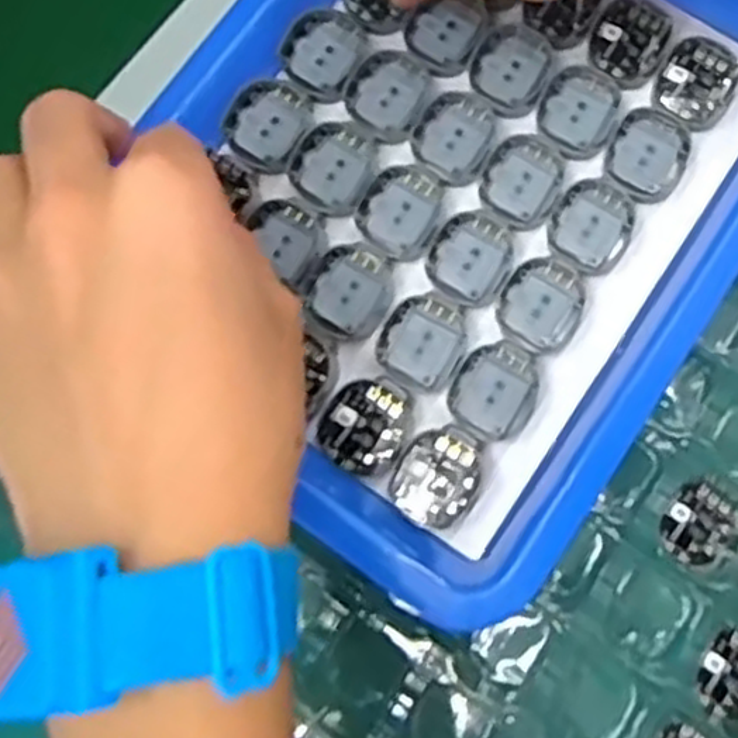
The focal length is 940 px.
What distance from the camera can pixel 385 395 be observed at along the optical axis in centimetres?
28.1

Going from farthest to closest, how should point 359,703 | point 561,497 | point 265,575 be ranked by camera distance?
point 359,703
point 561,497
point 265,575

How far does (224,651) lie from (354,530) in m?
0.088

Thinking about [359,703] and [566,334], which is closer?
[566,334]

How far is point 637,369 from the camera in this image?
0.276 metres

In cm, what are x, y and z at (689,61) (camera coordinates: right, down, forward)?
(10.1, -9.7, 27.6)

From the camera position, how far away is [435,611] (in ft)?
0.854

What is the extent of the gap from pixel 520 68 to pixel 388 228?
68 millimetres

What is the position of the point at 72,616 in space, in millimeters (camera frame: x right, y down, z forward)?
(-49, 41, 178)

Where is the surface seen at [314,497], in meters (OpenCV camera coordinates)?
(-0.013, 0.034, 0.269)

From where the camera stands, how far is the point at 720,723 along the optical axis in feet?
0.937

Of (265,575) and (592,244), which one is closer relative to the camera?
(265,575)

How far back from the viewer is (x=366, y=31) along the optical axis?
29.4 cm

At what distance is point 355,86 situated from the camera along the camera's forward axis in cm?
29.3

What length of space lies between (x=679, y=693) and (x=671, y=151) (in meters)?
0.164

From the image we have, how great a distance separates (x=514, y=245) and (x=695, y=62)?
8.3cm

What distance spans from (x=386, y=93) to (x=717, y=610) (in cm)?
19.2

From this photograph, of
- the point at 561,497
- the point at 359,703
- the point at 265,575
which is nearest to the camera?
the point at 265,575

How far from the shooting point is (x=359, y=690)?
31.0cm

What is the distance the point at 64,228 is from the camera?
20.5 cm

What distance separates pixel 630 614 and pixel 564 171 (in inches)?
5.45

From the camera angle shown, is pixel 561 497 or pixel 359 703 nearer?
pixel 561 497

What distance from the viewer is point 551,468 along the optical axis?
0.272 meters
